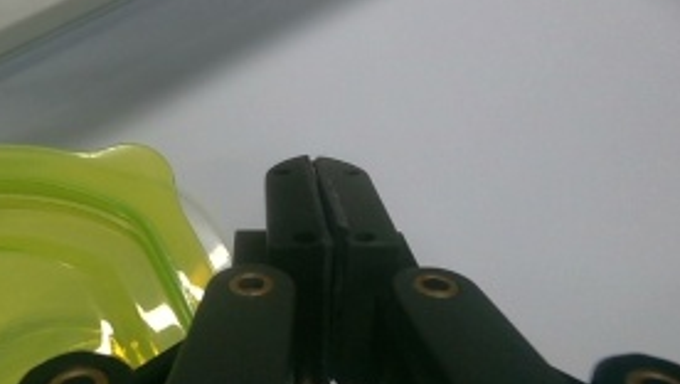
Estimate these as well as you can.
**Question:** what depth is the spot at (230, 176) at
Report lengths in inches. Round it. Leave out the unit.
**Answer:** 7

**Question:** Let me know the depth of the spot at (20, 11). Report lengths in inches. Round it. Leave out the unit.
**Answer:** 6

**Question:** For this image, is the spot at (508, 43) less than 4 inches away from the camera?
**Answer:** Nope

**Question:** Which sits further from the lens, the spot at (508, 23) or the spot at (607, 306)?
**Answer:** spot at (508, 23)

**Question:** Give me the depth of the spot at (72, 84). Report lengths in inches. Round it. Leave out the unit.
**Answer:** 7

